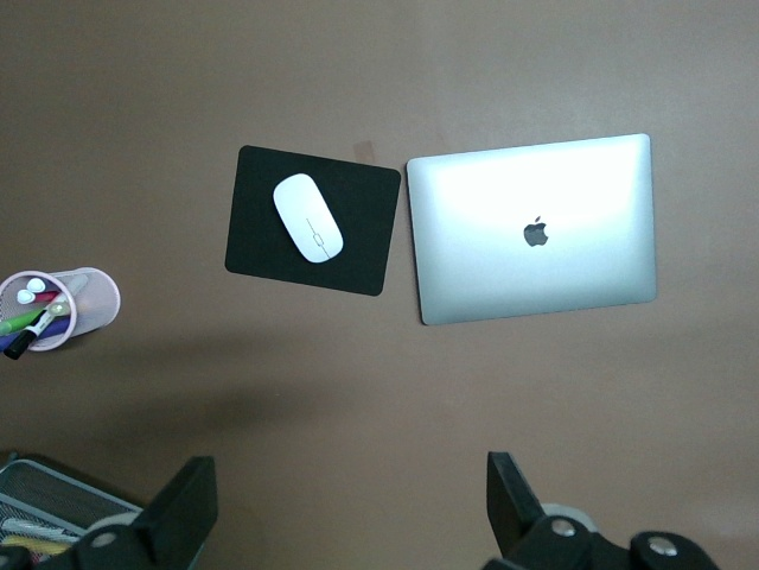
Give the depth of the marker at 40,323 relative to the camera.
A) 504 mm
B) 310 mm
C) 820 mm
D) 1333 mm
A)
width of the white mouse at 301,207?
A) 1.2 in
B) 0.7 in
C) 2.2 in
C)
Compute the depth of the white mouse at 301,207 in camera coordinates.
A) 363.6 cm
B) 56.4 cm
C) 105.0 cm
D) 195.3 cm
B)
